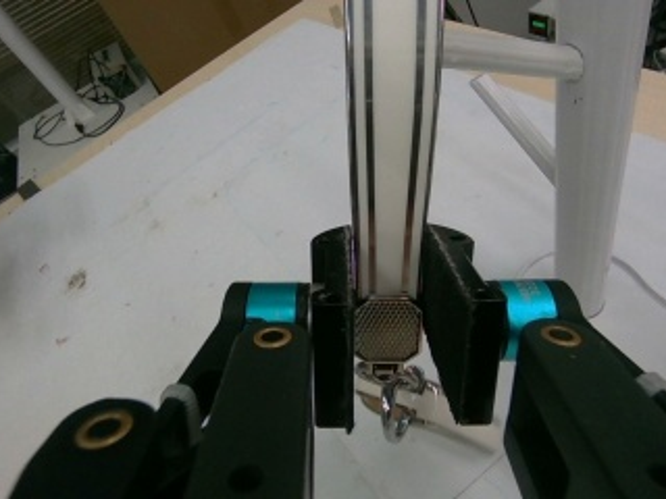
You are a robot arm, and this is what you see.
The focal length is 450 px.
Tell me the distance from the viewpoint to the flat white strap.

around 8 cm

